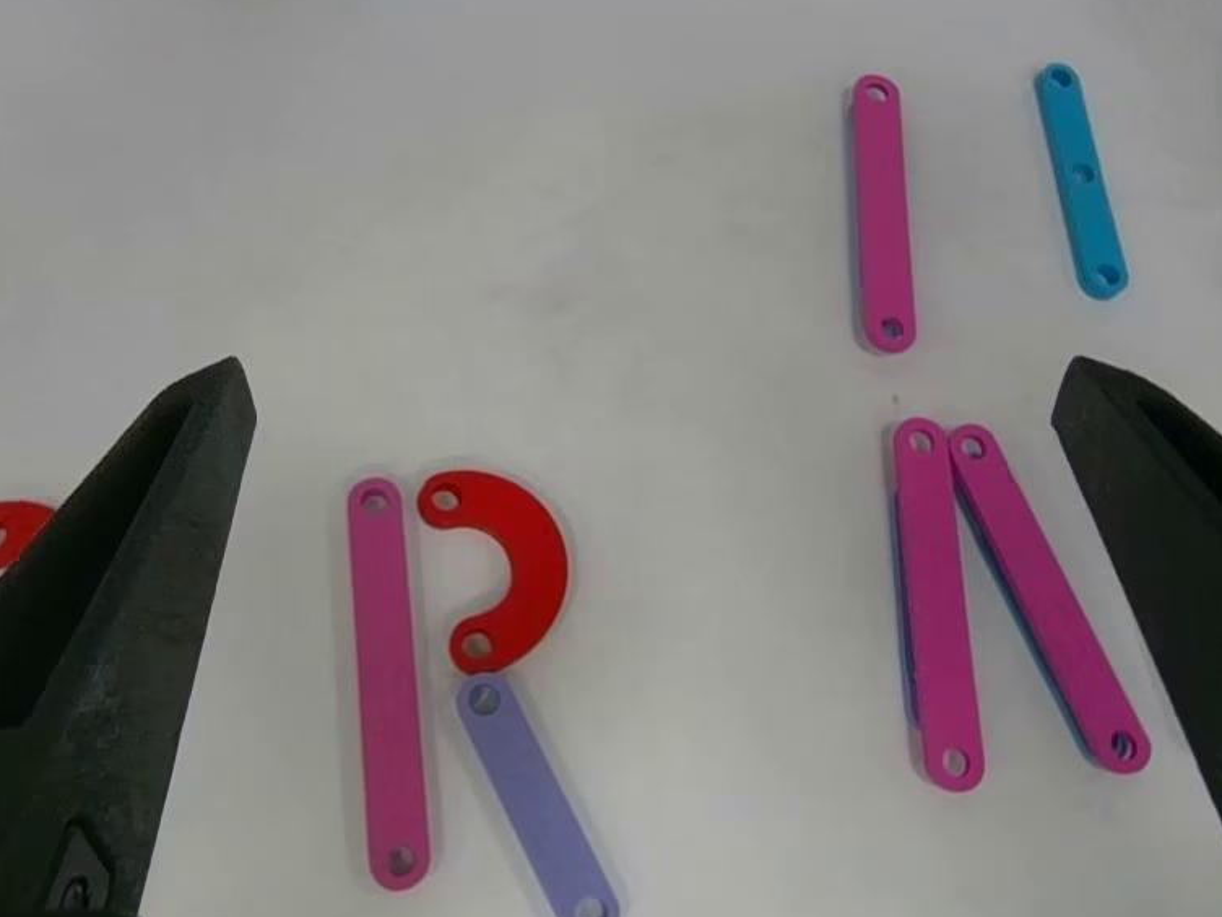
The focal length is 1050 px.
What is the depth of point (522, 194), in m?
0.42
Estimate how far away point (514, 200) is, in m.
0.42
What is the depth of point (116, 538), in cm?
9.3
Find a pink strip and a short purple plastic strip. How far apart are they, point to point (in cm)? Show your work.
Pink strip: pixel (392, 747), depth: about 32.1 cm
Short purple plastic strip: pixel (501, 734), depth: about 32.8 cm
Offset in the image plane: about 3.3 cm
Depth offset = 32.8 - 32.1 = 0.7 cm
Total distance = sqrt(offset in the image plane^2 + depth offset^2) = sqrt(3.3^2 + 0.7^2) = 3.4 cm
